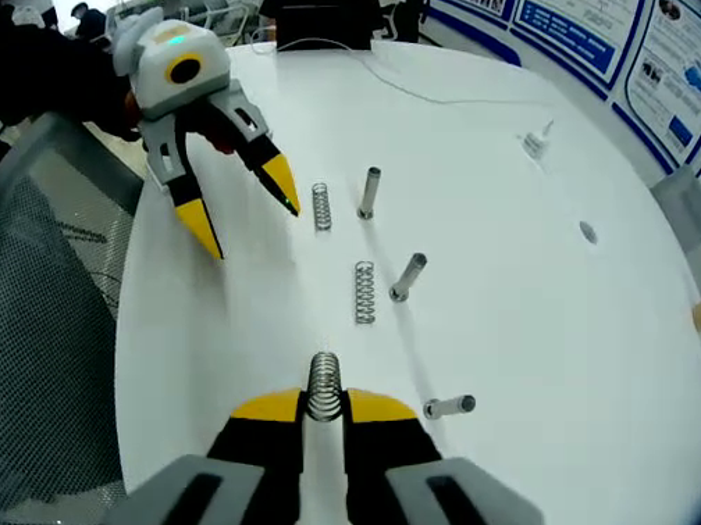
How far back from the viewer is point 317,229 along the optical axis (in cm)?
27.7

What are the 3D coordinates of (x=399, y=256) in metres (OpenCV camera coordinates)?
(0.046, -0.006, 0.272)

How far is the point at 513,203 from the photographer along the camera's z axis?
13.17 inches

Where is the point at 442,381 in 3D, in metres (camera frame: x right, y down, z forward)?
(0.076, 0.096, 0.215)

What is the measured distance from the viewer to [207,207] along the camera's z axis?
27.8 centimetres

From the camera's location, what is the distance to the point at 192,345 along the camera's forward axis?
0.674 ft

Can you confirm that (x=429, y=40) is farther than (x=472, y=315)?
Yes

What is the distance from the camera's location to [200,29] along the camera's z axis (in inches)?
5.14

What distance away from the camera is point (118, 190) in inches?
10.19

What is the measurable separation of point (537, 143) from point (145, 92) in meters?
0.512

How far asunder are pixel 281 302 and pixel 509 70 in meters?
0.984

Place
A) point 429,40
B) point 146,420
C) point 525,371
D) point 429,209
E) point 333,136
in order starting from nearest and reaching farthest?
point 146,420 < point 525,371 < point 429,209 < point 333,136 < point 429,40

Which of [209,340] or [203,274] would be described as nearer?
[209,340]

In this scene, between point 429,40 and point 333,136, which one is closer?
point 333,136

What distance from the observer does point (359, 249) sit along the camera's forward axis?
0.889ft

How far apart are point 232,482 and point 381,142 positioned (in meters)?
0.382

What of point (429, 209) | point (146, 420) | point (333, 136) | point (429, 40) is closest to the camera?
point (146, 420)

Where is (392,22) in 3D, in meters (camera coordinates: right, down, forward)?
(0.379, -1.843, 1.694)

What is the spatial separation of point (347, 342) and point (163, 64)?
242mm

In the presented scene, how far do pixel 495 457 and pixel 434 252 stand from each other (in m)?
0.202

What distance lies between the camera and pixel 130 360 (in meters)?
0.188

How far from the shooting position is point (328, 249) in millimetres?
267

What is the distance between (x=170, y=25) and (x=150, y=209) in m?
0.207
